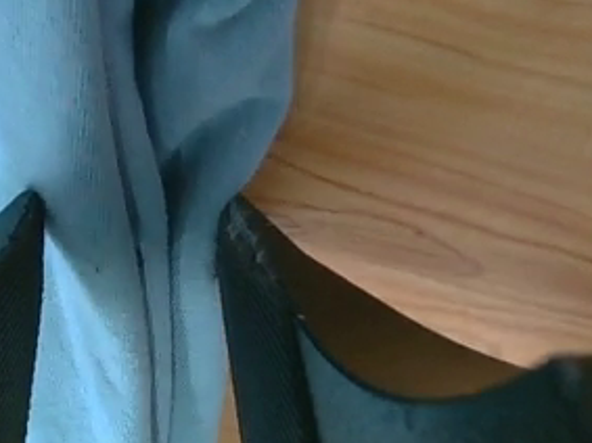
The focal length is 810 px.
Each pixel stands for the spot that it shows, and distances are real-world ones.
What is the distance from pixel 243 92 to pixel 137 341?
5.1 centimetres

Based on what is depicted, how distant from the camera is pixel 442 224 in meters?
0.139

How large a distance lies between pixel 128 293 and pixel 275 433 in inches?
1.92

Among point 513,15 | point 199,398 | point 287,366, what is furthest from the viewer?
point 199,398

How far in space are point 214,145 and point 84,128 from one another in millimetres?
21

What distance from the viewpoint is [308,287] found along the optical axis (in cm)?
10.3

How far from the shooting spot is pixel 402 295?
0.152m

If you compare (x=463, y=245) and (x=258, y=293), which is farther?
(x=463, y=245)

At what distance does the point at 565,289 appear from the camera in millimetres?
141

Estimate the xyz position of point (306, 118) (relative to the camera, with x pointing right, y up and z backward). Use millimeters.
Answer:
(2, 17, -133)

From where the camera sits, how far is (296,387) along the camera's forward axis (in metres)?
0.085

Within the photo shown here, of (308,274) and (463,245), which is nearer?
(308,274)

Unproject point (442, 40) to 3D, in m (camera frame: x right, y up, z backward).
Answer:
(0.021, 0.026, -0.119)

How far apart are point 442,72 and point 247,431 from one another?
58 mm

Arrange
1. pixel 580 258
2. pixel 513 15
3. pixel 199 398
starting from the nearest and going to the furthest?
pixel 513 15 → pixel 580 258 → pixel 199 398

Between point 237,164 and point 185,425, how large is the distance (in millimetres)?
64

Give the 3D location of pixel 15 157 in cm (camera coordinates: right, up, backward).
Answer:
(-4.4, 1.0, -12.4)

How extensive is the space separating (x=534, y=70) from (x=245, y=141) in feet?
0.138

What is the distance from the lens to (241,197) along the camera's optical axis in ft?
0.463

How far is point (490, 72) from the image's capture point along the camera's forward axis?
4.72 inches

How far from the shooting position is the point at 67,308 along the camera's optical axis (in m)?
0.143

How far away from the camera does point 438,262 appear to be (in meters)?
0.145
